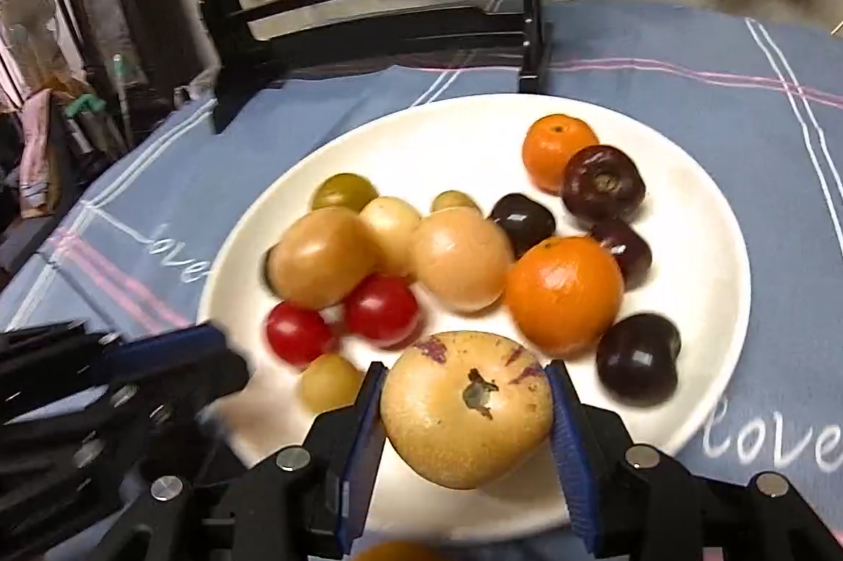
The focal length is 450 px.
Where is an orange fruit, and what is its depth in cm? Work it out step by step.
Pixel: (562, 292)
Edges: (523, 334), (606, 251)
Apparent span = sqrt((606 - 523)^2 + (334 - 251)^2) = 117 px
Real span ≈ 4.3 cm
Depth = focal length * real span / apparent span = 450 * 4.3 / 117 = 16.5 cm
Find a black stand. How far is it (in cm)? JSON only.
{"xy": [251, 65], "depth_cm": 44.0}
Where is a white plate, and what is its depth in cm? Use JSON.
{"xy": [461, 144], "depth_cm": 27.7}
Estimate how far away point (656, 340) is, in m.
0.143
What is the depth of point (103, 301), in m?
0.252
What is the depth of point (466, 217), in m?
0.186
